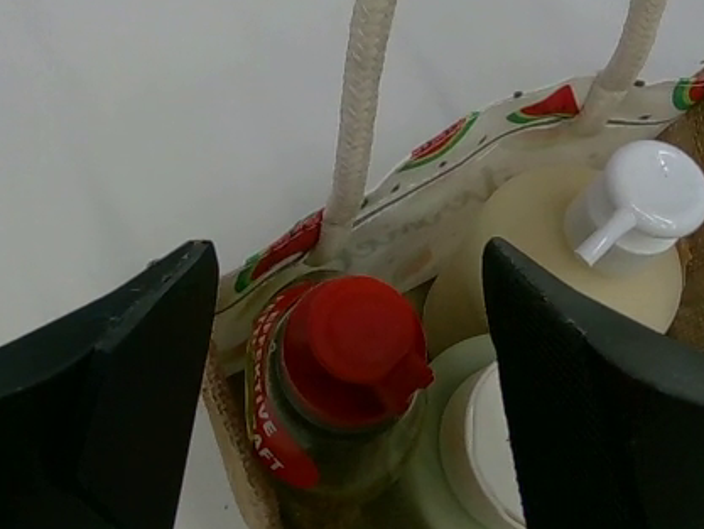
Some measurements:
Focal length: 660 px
the red cap at (355, 365) how wide
Answer: 3 centimeters
Between the cream bottle at (606, 229) and the red cap at (355, 365), which is further from where the shot was taken?
Answer: the cream bottle
distance camera the white cap at (647, 200)
Answer: 18 centimeters
